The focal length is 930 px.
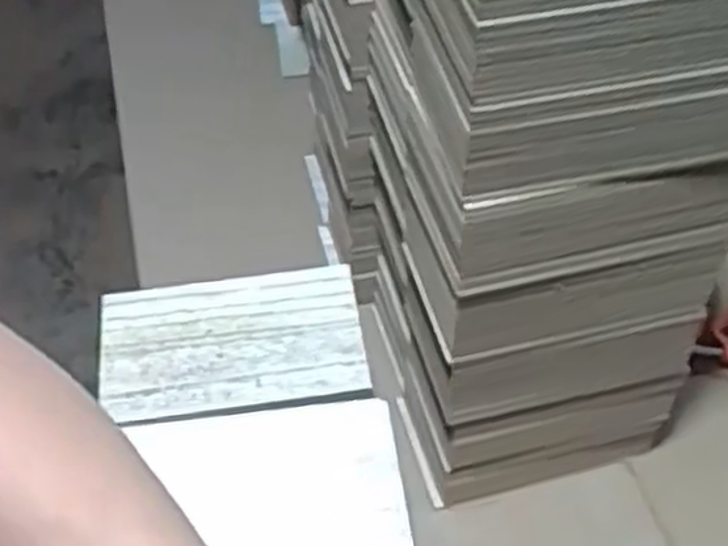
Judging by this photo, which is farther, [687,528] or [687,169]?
[687,528]

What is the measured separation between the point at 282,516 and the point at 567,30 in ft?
0.94

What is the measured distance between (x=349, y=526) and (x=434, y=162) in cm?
19.8

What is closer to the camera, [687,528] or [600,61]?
[600,61]

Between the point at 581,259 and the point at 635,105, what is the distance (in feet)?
0.33

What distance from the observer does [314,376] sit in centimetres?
55.7

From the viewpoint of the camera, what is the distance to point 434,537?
658mm

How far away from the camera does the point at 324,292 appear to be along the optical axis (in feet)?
1.95

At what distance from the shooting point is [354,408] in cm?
54.1

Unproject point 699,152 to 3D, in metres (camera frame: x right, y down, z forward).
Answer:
(0.167, -0.060, 0.467)

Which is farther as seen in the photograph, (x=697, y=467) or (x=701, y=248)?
(x=697, y=467)

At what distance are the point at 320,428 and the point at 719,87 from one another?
0.28 m

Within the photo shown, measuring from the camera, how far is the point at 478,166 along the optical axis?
1.444 feet

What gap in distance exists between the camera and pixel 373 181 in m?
0.70

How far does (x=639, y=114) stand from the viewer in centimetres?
44.0

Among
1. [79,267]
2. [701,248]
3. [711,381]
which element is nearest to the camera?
[701,248]

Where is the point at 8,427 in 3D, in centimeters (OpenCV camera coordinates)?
(-13.5, 5.8, 35.1)

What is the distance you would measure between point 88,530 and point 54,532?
1.2 centimetres

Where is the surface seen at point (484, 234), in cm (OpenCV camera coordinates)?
(6.1, -2.0, 47.3)

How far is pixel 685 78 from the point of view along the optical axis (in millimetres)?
430

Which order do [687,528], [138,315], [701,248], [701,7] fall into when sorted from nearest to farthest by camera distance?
[701,7]
[701,248]
[138,315]
[687,528]

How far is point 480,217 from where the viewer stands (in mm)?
463

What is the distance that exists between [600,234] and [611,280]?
4.3 centimetres
